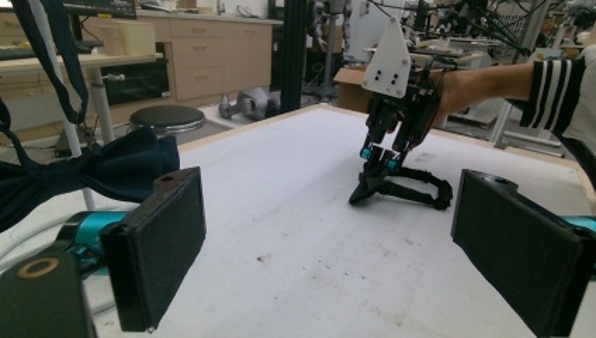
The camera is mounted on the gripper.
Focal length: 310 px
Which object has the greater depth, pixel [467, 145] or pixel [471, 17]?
pixel [471, 17]
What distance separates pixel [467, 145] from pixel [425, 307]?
~0.450m
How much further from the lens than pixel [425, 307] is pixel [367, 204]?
~0.130m
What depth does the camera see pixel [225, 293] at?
~0.227m
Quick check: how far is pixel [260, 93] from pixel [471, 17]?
~1.555m
